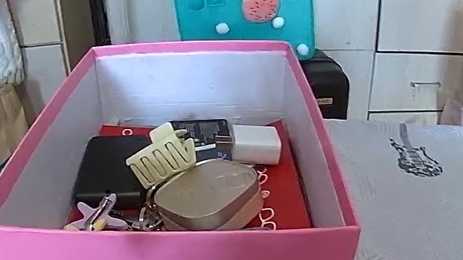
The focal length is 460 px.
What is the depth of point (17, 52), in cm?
120.9
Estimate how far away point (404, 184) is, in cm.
42.7
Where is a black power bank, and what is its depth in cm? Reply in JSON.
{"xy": [105, 173], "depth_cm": 40.5}
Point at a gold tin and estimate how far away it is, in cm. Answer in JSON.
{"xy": [209, 199], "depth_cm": 33.9}
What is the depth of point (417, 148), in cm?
48.0
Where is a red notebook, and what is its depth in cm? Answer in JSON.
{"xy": [286, 185], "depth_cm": 38.3}
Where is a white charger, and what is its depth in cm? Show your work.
Position in the image: (256, 144)
Edges: (233, 144), (282, 146)
Apparent size = sqrt((282 - 233)^2 + (146 - 144)^2) = 49 px
Actual size: about 4.3 cm
Distance from the camera = focal length * actual size / apparent size = 460 * 4.3 / 49 = 40.4 cm
